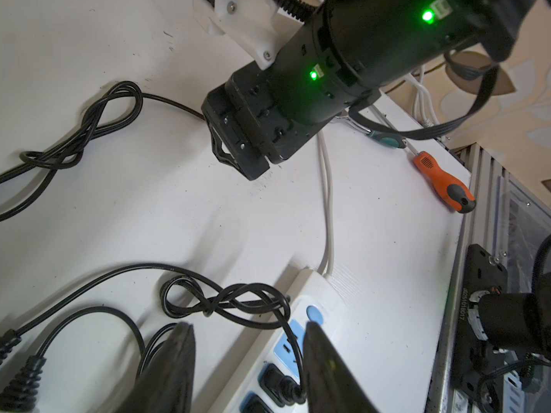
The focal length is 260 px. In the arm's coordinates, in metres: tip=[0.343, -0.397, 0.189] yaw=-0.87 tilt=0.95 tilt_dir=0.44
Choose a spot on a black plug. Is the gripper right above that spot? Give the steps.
Black plug: pixel (279, 384)
Where the gripper would land: (187, 325)
Offset right in the picture ≈ 0.069 m
Offset up in the picture ≈ -0.039 m
Picture right, in the arm's axes = (cos(yaw), sin(yaw)) = (cos(-0.87), sin(-0.87)) = (0.645, -0.764)
Picture up, in the arm's axes = (-sin(yaw), cos(yaw)) = (0.764, 0.645)
Move = offset right · picture right + offset up · picture up = 0.069 · (0.645, -0.764) + (-0.039) · (0.764, 0.645) = (0.015, -0.078) m
Goal = tip + move = (0.343, -0.397) + (0.015, -0.078) = (0.358, -0.475) m
Distance to move = √(0.015² + (-0.078)²) = 0.079 m
Lined up (within 0.02 m)? 0.079 ≥ 0.02, so no
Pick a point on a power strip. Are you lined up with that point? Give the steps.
Power strip: pixel (318, 306)
Where the gripper would land: (187, 325)
Offset right in the picture ≈ 0.123 m
Offset up in the picture ≈ 0.015 m
Picture right, in the arm's axes = (cos(yaw), sin(yaw)) = (cos(-0.87), sin(-0.87)) = (0.645, -0.764)
Picture up, in the arm's axes = (-sin(yaw), cos(yaw)) = (0.764, 0.645)
Move = offset right · picture right + offset up · picture up = 0.123 · (0.645, -0.764) + 0.015 · (0.764, 0.645) = (0.091, -0.084) m
Goal = tip + move = (0.343, -0.397) + (0.091, -0.084) = (0.434, -0.481) m
Distance to move = √(0.091² + (-0.084)²) = 0.124 m
Lined up (within 0.02 m)? 0.124 ≥ 0.02, so no
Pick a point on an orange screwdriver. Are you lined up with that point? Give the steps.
Orange screwdriver: pixel (452, 191)
Where the gripper would land: (187, 325)
Offset right in the picture ≈ 0.373 m
Offset up in the picture ≈ 0.166 m
Picture right, in the arm's axes = (cos(yaw), sin(yaw)) = (cos(-0.87), sin(-0.87)) = (0.645, -0.764)
Picture up, in the arm's axes = (-sin(yaw), cos(yaw)) = (0.764, 0.645)
Move = offset right · picture right + offset up · picture up = 0.373 · (0.645, -0.764) + 0.166 · (0.764, 0.645) = (0.367, -0.178) m
Goal = tip + move = (0.343, -0.397) + (0.367, -0.178) = (0.710, -0.575) m
Distance to move = √(0.367² + (-0.178)²) = 0.408 m
Lined up (within 0.02 m)? 0.408 ≥ 0.02, so no
